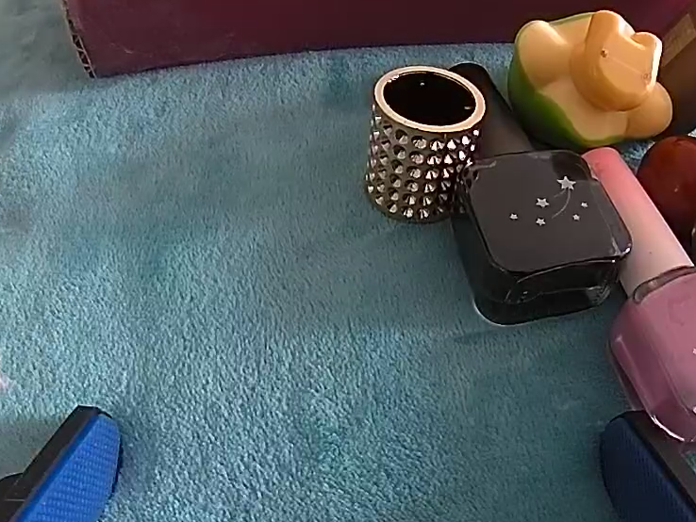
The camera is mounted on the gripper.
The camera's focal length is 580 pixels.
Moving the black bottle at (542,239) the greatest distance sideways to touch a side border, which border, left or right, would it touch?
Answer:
Left
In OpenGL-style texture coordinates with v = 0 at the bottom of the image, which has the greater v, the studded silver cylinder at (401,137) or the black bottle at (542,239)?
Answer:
The studded silver cylinder
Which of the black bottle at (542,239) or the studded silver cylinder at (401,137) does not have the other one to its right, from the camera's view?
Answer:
The black bottle
